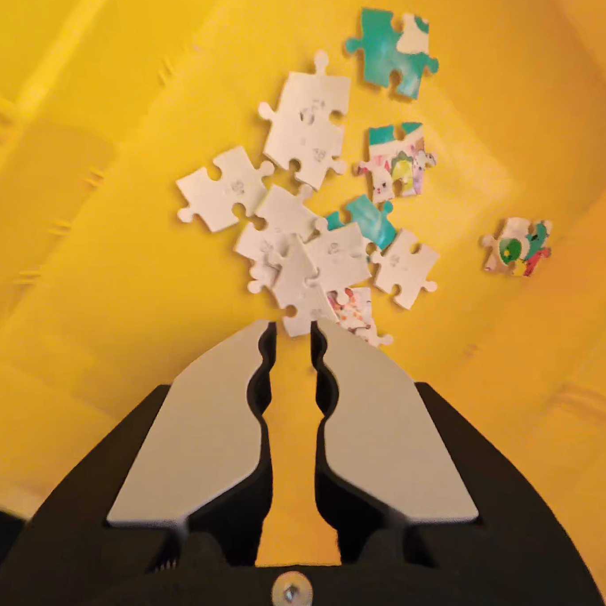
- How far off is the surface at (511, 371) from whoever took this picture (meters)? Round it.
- 0.16 meters
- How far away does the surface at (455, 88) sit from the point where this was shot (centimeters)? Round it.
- 17 centimeters
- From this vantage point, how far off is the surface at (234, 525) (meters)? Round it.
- 0.07 meters
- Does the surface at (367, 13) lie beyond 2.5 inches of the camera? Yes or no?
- Yes
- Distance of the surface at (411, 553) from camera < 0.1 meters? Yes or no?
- Yes
